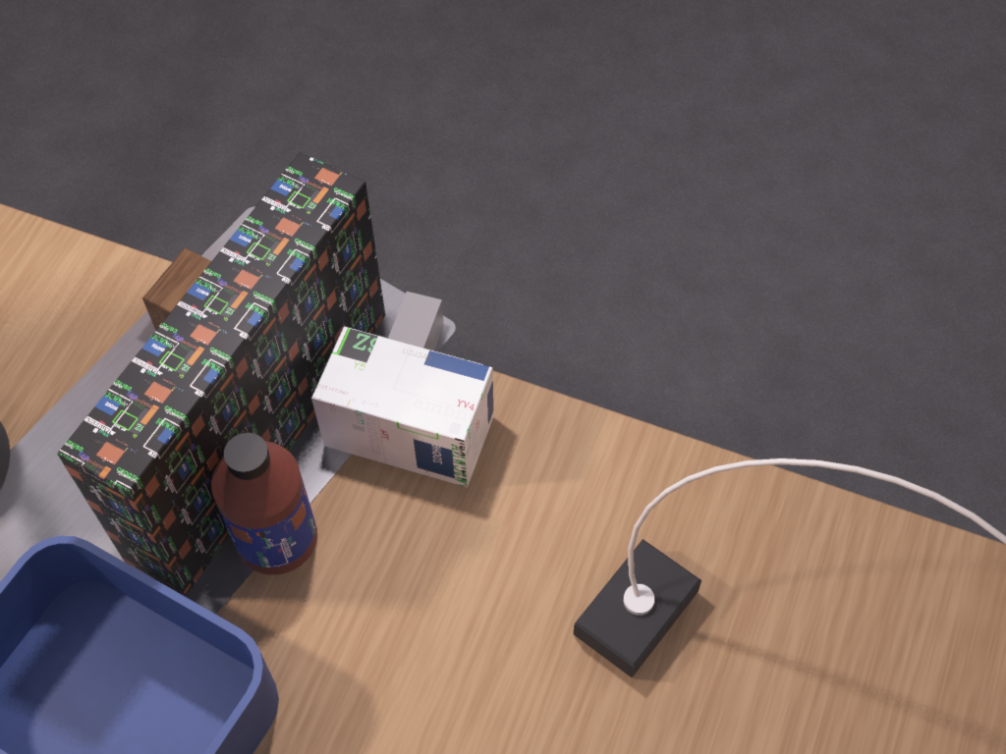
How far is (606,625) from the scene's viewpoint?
3.308 ft

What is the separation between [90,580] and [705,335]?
4.220 feet

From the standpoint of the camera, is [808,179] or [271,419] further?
[808,179]

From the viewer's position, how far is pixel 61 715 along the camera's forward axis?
1.001 metres

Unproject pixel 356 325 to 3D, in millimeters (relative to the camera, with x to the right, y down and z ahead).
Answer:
(-120, -42, 1125)

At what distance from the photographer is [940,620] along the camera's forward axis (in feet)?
3.400

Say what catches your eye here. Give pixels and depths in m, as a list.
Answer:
- box (405,405): 1.041 m

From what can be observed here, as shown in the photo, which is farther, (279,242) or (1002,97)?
(1002,97)

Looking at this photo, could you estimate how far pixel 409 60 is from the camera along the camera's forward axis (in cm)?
244.9

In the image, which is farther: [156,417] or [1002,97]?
[1002,97]

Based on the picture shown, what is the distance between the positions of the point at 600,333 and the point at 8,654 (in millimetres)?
1277

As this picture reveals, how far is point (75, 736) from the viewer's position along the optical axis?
993mm

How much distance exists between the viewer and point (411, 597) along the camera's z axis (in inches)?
41.31

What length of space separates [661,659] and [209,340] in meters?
0.403

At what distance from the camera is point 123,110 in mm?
2395

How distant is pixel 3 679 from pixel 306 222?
0.403 meters

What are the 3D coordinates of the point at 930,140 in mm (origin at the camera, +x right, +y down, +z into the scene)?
(727, -401, 2346)

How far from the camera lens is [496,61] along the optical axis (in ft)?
8.026
